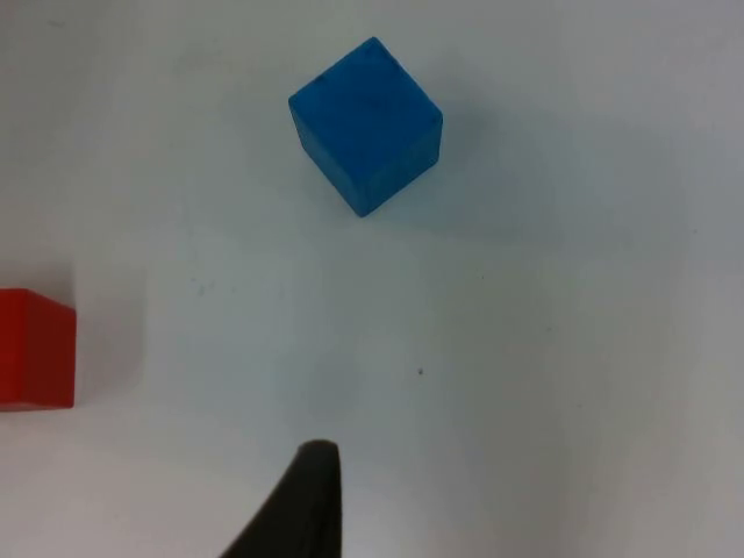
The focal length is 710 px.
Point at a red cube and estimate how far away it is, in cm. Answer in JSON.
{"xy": [34, 349], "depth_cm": 30.0}
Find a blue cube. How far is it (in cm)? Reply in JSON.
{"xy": [366, 127], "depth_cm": 30.6}
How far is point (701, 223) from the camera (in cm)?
34.5
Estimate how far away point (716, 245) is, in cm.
34.2
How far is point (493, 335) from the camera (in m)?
0.336
